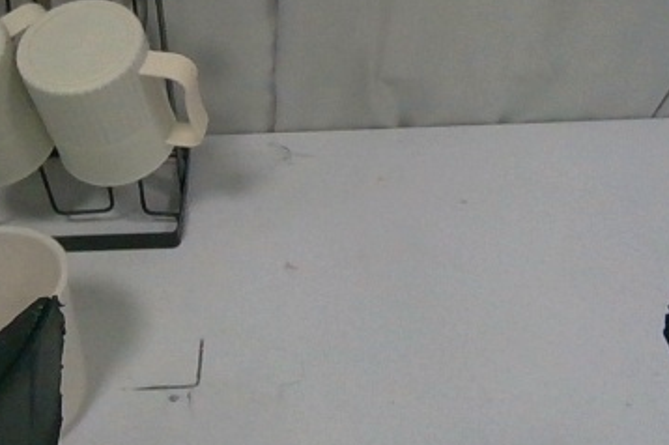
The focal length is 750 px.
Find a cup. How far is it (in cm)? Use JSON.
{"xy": [94, 77], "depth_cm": 41.5}
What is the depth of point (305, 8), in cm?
55.4
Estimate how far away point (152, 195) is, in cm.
55.6
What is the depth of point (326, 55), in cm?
58.4
